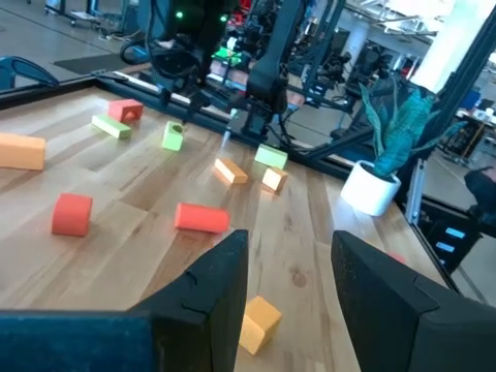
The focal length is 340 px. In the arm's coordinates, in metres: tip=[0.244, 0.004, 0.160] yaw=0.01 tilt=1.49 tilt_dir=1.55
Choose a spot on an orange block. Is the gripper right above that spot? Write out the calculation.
Orange block: pixel (71, 213)
Where the gripper would land: below the picture
Gap right in the picture ≈ -0.153 m
Gap up in the picture ≈ 0.189 m
Picture right, in the arm's axes = (cos(yaw), sin(yaw)) = (cos(0.01), sin(0.01)) = (1.000, 0.010)
Picture up, in the arm's axes = (-sin(yaw), cos(yaw)) = (-0.010, 1.000)
Move = gap right × picture right + gap up × picture up = -0.153 × (1.000, 0.010) + 0.189 × (-0.010, 1.000) = (-0.155, 0.187) m
Target = tip + move = (0.244, 0.004) + (-0.155, 0.187) = (0.089, 0.191) m
Distance to move = √((-0.155)² + 0.187²) = 0.243 m
Lined up (within 0.02 m)? 0.243 ≥ 0.02, so no
